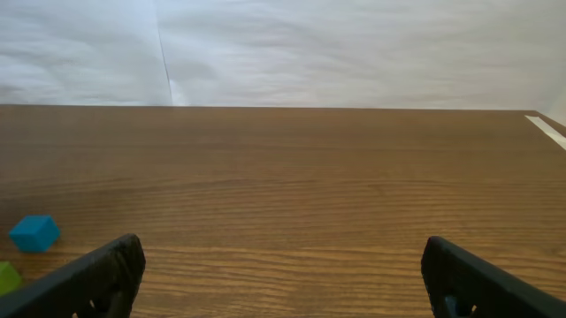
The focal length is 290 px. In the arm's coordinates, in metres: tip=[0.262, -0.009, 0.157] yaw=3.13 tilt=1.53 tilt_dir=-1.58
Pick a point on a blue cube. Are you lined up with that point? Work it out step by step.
Blue cube: pixel (35, 231)
Spot straight below the gripper: below the picture
Offset right in the picture: about -0.254 m
Offset up in the picture: about 0.141 m
Picture right, in the arm's axes = (cos(yaw), sin(yaw)) = (cos(3.13), sin(3.13)) = (-1.000, 0.012)
Picture up, in the arm's axes = (-sin(yaw), cos(yaw)) = (-0.012, -1.000)
Move = offset right * picture right + offset up * picture up = -0.254 * (-1.000, 0.012) + 0.141 * (-0.012, -1.000) = (0.252, -0.144) m
Goal = tip + move = (0.262, -0.009) + (0.252, -0.144) = (0.514, -0.153) m
Length of the move = sqrt(0.252^2 + (-0.144)^2) = 0.290 m
Lined up (within 0.02 m)? 0.290 >= 0.02, so no
